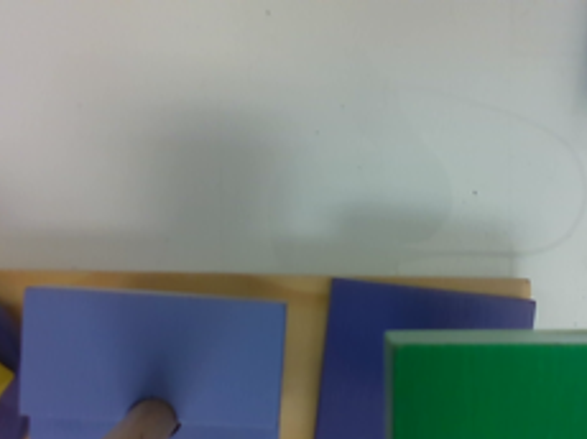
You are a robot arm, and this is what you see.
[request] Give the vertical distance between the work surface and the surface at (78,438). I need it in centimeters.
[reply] 8.5 centimeters
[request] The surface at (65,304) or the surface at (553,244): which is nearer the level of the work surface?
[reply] The surface at (553,244)
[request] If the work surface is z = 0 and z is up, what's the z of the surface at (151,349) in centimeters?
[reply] 8.7 centimeters
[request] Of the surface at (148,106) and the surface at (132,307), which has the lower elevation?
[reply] The surface at (148,106)
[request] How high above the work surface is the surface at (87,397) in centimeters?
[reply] 8.8 centimeters
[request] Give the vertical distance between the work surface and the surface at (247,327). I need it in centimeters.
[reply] 8.5 centimeters
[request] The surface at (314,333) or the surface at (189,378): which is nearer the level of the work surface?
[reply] The surface at (314,333)
